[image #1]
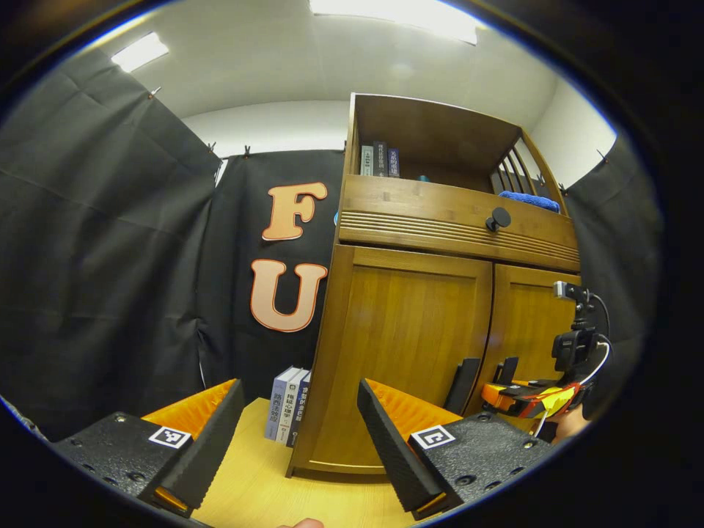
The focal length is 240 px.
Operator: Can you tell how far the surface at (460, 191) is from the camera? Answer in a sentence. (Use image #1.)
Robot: The depth is 16.0 inches.
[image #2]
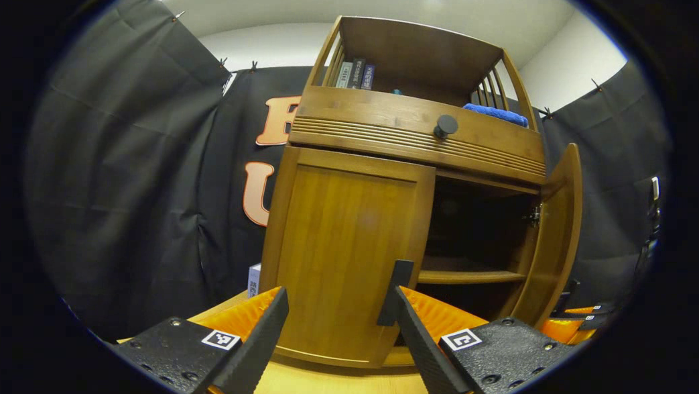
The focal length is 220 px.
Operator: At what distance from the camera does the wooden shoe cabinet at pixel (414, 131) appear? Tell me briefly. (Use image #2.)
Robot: Roughly 14.4 inches from the viewpoint.
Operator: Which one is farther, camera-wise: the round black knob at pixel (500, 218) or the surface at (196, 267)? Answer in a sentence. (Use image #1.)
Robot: I'd go with the surface at (196, 267).
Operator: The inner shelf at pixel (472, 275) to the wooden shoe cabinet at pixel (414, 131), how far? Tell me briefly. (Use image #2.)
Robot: ~14.1 inches
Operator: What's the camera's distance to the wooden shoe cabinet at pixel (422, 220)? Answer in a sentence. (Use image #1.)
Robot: It's about 15.3 inches away.
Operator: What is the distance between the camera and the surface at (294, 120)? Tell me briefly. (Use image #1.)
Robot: 56.7 inches.
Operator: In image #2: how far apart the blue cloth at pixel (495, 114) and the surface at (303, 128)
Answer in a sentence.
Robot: My estimate is 16.9 inches.
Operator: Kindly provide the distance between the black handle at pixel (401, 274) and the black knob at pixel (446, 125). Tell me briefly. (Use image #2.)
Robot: roughly 11.3 inches
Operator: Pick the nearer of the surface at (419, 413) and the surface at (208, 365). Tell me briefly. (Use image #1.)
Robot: Looks like the surface at (419, 413).
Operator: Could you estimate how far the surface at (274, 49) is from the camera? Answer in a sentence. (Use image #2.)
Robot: The depth is 46.6 inches.
